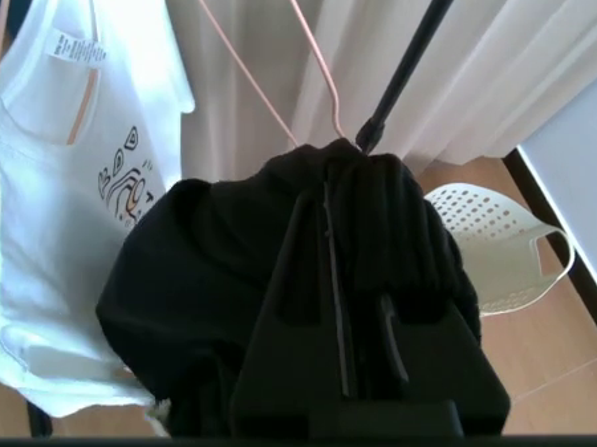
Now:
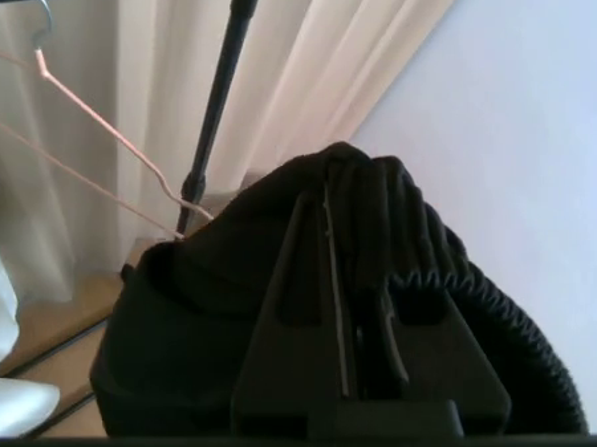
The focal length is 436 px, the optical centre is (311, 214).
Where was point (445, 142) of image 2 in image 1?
out of view
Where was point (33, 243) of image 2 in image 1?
[208, 171]
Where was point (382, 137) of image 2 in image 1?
[568, 144]
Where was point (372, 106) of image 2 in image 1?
[563, 107]
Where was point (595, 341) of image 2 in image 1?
out of view
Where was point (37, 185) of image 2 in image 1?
[225, 116]
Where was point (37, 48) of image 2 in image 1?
out of view
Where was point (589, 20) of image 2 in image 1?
out of view
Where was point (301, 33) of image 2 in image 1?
[512, 1]
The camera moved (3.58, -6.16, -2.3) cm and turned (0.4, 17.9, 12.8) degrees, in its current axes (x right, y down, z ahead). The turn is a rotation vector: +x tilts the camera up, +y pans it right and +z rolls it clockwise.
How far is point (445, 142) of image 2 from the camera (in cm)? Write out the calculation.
Match in image 1: out of view, so can't triangulate
Depth by eye ≈ 143.7 cm
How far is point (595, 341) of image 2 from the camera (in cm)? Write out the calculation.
Match in image 1: out of view, so can't triangulate
Depth by eye ≈ 136.2 cm
